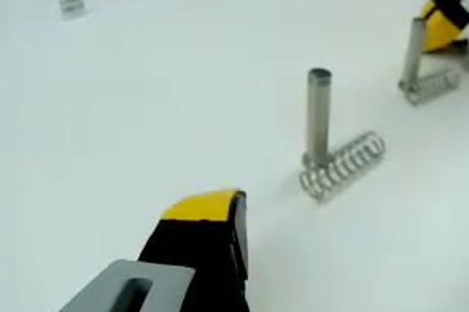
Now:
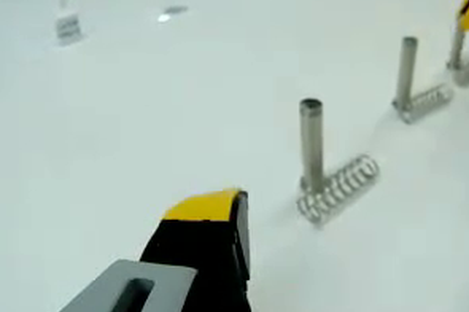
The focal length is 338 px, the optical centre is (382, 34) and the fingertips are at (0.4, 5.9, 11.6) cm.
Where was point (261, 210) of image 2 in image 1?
[262, 186]
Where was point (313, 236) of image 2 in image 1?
[316, 213]
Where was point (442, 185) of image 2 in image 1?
[447, 167]
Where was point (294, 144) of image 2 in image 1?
[298, 118]
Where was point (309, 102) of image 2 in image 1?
[317, 72]
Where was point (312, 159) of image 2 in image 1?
[316, 135]
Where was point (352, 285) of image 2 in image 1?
[354, 265]
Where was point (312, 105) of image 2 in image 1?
[321, 75]
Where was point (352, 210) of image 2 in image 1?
[356, 187]
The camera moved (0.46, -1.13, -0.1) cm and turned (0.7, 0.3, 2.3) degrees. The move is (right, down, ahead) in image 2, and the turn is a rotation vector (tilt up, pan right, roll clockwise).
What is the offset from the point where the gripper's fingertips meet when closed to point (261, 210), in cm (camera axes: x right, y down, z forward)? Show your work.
Same point in image 1: (262, 186)
Lens distortion: too large to triangulate
Estimated depth: about 15.7 cm
Right of the camera: about -6.6 cm
Down from the camera: about 9.6 cm
From the fingertips = (right, down, depth) - fingertips = (-6.6, 9.6, 15.7) - (0.4, 5.9, 11.6) = (-7.0, 3.7, 4.1) cm
Is that point where the fingertips would close? no
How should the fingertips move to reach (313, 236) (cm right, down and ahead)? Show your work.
Same point in image 1: (316, 213)
Lens distortion: too large to triangulate
Estimated depth: about 14.7 cm
Right of the camera: about -3.5 cm
Down from the camera: about 10.3 cm
From the fingertips = (right, down, depth) - fingertips = (-3.5, 10.3, 14.7) - (0.4, 5.9, 11.6) = (-3.9, 4.4, 3.1) cm
Is that point where the fingertips would close? no
